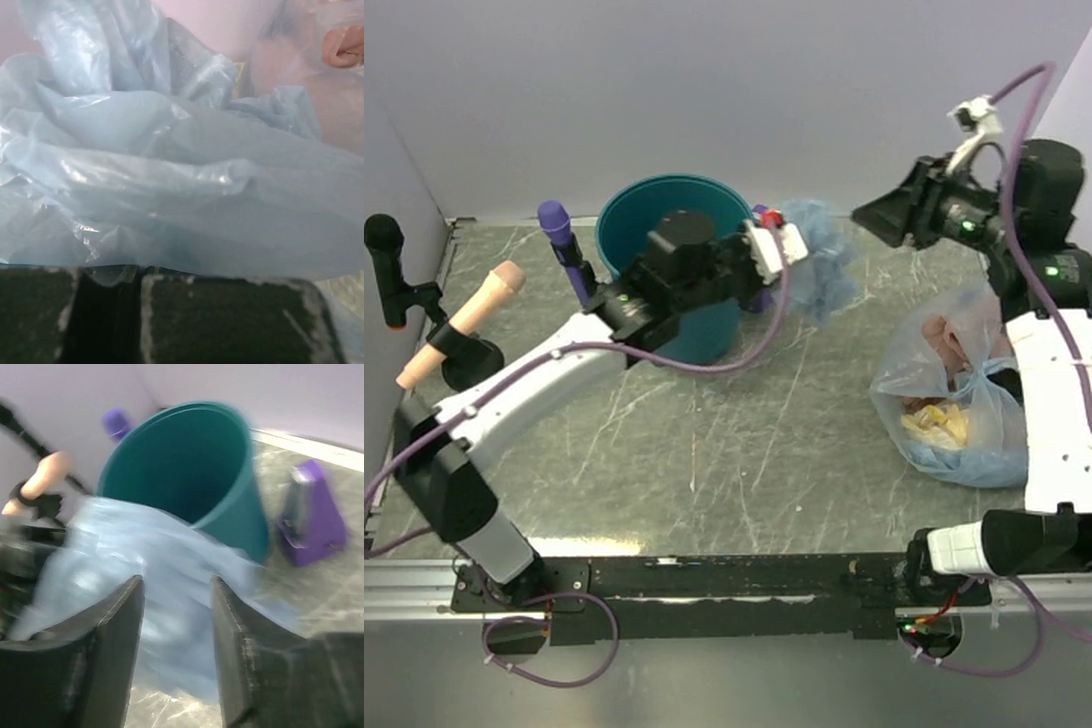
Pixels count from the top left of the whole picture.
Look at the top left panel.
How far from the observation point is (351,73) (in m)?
0.263

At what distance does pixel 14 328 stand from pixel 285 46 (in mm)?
368

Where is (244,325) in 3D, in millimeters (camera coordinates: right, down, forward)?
(7, 15, 31)

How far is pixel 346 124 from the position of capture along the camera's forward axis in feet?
0.903

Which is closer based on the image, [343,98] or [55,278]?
[55,278]

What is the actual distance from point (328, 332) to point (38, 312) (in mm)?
31

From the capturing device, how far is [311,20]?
29.4cm

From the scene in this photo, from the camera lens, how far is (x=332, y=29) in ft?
0.916

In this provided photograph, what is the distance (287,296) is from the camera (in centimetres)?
3.3

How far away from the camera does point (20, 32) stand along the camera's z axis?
0.478 meters

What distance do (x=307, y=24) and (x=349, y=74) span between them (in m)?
0.075

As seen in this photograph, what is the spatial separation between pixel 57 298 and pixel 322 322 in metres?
0.029

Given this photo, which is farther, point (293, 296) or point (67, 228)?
point (67, 228)

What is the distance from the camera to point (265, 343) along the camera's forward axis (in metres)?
0.030

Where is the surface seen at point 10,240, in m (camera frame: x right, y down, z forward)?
(-0.058, 0.020, 0.096)

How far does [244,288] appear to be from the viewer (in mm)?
34
